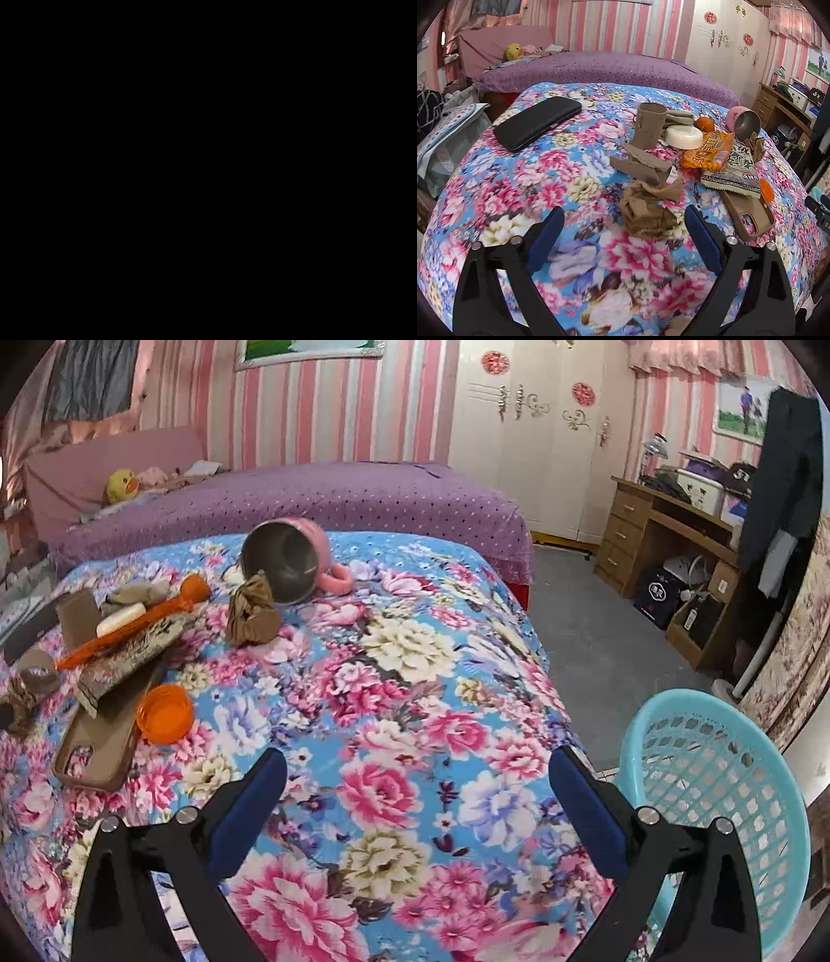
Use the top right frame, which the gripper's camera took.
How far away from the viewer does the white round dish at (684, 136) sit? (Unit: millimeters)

Roughly 212 millimeters.

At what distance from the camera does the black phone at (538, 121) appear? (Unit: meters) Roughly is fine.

Roughly 0.21 meters.

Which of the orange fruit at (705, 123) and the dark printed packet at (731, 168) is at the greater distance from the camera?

The orange fruit.

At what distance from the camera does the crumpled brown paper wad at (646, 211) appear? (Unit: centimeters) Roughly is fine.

Roughly 11 centimeters.

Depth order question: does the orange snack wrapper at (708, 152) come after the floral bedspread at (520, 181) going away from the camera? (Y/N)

Y.

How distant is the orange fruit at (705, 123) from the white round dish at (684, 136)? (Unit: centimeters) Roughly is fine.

Roughly 10 centimeters.

